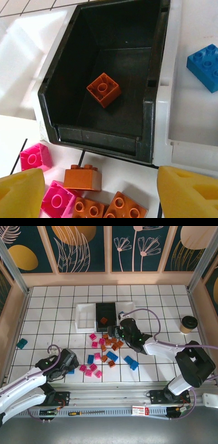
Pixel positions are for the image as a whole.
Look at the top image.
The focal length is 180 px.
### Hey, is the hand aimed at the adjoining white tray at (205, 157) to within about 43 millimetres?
Nope

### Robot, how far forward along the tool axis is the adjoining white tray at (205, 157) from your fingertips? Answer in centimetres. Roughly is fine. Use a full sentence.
In the gripper's forward direction, the gap from the tips to the adjoining white tray at (205, 157) measures 4 centimetres.

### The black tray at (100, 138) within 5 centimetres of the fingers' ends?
Nope

